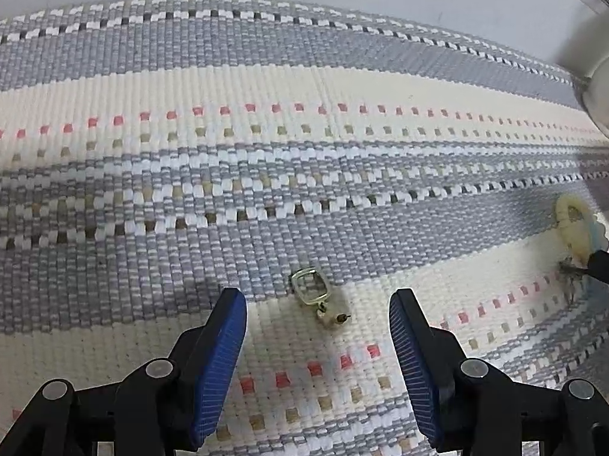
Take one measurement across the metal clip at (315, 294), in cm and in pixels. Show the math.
Actual size: about 2.7 cm
Endpoints: (299, 270), (336, 326)
Size in the image = sqrt((336 - 299)^2 + (326 - 270)^2) = 67 px
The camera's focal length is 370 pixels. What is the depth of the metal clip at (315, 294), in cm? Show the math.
Distance from the camera = focal length * actual size / size in the image = 370 * 2.7 / 67 = 14.9 cm
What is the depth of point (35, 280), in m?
0.107
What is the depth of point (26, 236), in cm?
11.4
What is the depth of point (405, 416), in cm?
12.8
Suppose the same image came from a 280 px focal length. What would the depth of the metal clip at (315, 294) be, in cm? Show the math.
Distance from the camera = focal length * actual size / size in the image = 280 * 2.7 / 67 = 11.3 cm
